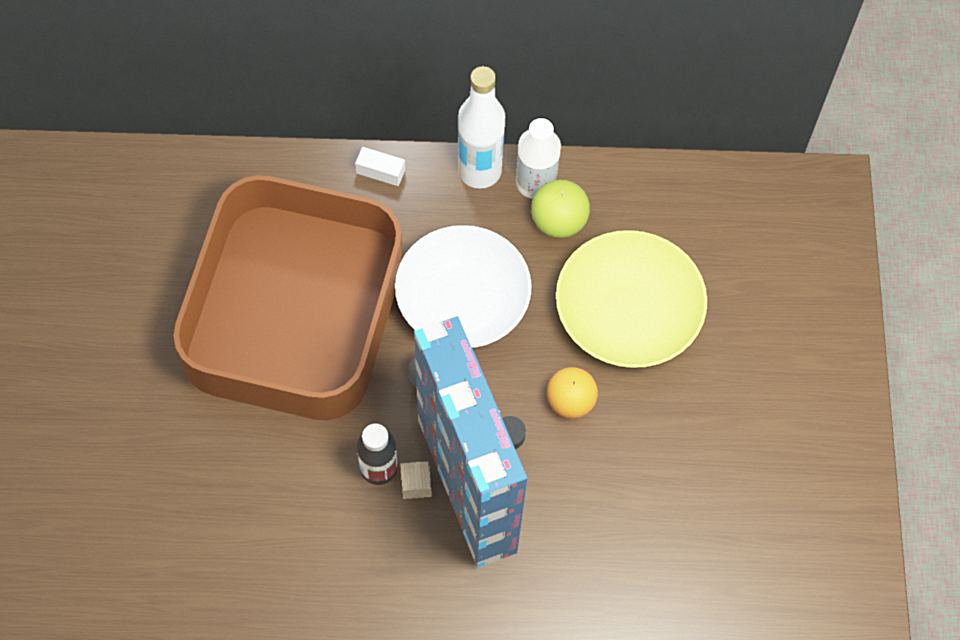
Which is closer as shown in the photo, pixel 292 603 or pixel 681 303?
pixel 292 603

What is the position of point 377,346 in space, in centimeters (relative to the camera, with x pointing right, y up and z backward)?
(-13.3, -3.4, -214.4)

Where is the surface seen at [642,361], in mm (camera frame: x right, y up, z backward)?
(209, -53, -2131)

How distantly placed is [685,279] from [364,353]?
1.437 ft

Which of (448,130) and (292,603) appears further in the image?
(448,130)

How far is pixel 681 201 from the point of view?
7.416 ft

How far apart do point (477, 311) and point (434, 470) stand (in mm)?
226

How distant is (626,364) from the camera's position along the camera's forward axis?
210.2 centimetres

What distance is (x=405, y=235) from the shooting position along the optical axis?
7.320 ft

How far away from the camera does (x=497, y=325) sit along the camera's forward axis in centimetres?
216.3

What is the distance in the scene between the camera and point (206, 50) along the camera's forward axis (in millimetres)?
2558

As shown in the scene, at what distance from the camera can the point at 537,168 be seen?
2.182 metres

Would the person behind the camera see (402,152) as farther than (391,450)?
Yes

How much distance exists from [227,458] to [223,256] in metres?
0.285

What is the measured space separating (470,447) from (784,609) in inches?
19.34

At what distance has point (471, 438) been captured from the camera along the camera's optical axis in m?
1.811

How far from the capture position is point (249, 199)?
2214 mm
